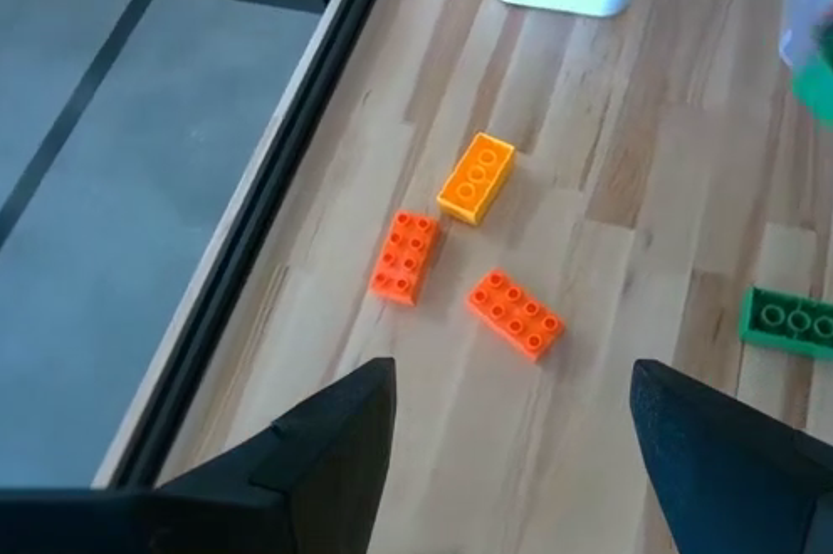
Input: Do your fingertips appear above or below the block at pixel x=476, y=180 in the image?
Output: Below.
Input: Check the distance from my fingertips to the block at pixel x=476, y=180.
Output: 12.5 inches.
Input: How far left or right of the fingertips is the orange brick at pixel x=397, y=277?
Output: Left 2.6 inches.
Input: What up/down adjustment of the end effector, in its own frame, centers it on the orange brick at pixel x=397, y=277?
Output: Down 2.6 inches.
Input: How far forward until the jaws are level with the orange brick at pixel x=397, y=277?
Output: 10.7 inches.
